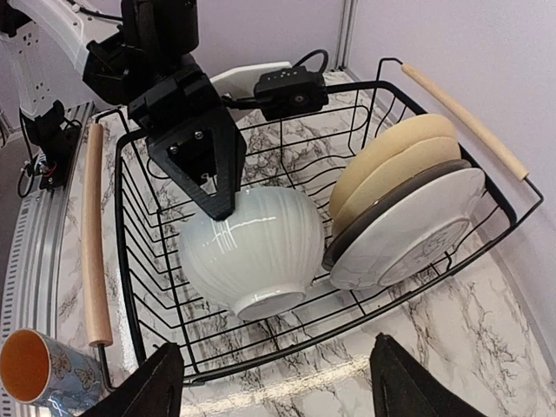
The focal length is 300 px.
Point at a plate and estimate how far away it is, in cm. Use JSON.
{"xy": [435, 210], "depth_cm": 23.8}
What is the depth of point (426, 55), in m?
0.51
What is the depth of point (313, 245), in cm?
20.7
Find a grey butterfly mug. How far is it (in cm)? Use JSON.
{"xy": [56, 365], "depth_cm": 21.7}
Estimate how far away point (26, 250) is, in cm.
41.0
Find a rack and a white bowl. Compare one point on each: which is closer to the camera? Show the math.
Rack: pixel (304, 152), depth ~ 55.7 cm
White bowl: pixel (252, 262), depth ~ 18.9 cm
Comparison: 18.9 < 55.7
Closer: white bowl
